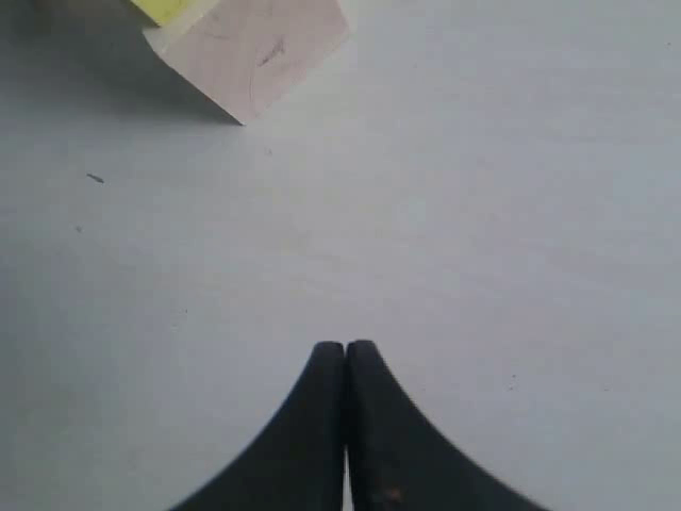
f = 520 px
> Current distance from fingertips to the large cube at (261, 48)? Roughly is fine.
Approximately 185 mm.
